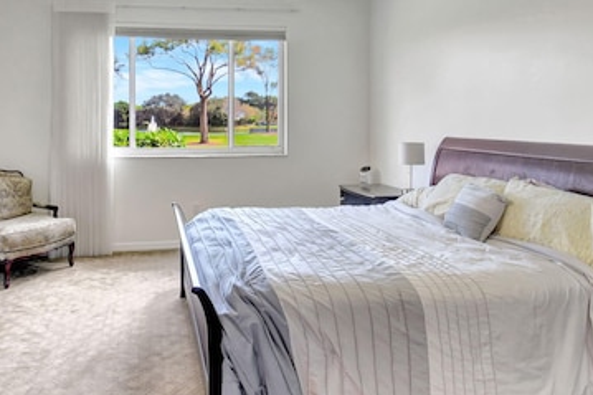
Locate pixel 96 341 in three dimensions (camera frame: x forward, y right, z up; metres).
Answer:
(3.16, -1.23, -0.87)

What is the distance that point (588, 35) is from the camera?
301cm

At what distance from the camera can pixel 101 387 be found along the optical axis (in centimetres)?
265

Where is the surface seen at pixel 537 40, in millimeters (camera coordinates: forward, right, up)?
(3353, 1463, 978)

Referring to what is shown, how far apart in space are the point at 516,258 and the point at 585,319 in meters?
0.36

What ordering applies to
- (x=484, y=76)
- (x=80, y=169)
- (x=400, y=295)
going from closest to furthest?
(x=400, y=295) → (x=484, y=76) → (x=80, y=169)

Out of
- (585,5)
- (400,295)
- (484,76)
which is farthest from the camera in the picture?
(484,76)

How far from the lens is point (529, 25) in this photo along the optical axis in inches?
134

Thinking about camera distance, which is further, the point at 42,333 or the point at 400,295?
the point at 42,333

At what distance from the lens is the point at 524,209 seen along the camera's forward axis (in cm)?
300

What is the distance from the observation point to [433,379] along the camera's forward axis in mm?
2219

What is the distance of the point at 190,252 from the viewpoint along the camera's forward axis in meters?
2.77

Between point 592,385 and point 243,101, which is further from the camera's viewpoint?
point 243,101

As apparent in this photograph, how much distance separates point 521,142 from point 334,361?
2.11 meters

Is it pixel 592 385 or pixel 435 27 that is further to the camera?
pixel 435 27

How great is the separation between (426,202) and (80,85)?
332 centimetres

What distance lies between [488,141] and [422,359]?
207 centimetres

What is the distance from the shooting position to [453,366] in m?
2.25

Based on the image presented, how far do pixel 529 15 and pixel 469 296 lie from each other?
6.72ft

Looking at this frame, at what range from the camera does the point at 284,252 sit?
2.67m

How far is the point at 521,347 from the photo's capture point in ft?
7.66

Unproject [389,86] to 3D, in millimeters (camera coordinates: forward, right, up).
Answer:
(5270, 900, 1114)

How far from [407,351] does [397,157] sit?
10.5 ft
